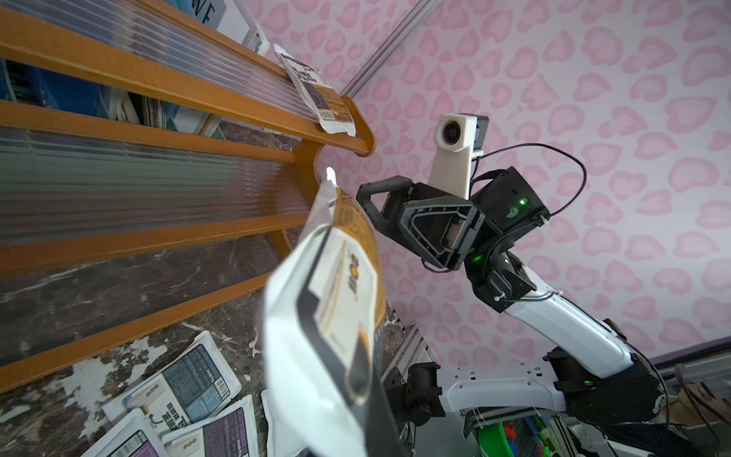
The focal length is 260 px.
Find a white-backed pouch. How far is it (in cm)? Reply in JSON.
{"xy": [191, 389], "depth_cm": 32.8}
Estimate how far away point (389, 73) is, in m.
0.80
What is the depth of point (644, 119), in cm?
55.7
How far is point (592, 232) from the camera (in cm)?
62.0
